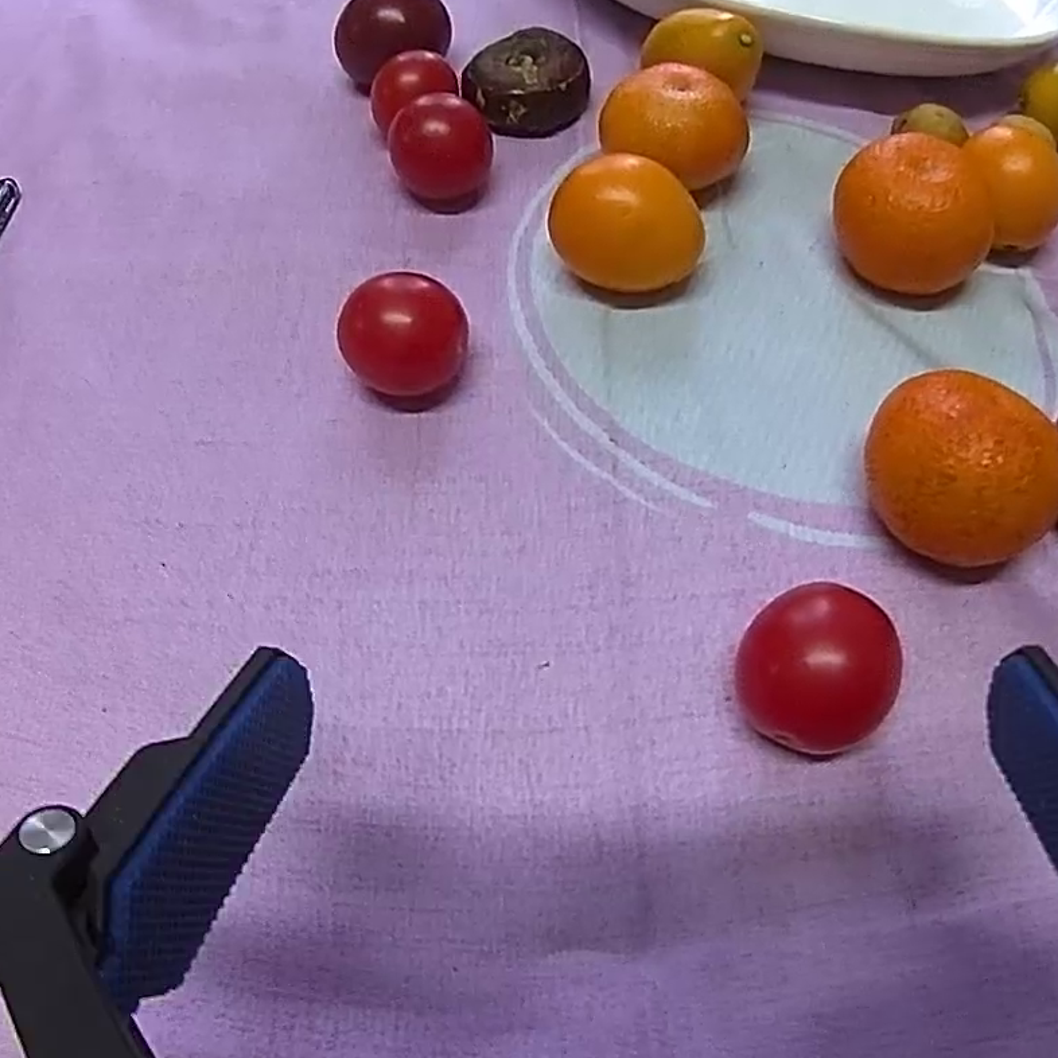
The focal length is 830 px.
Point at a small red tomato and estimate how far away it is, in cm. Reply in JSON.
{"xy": [820, 649], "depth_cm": 13.4}
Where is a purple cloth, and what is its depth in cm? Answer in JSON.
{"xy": [566, 984], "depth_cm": 11.7}
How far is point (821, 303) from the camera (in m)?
0.216
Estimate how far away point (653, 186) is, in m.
0.198
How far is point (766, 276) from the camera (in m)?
0.221
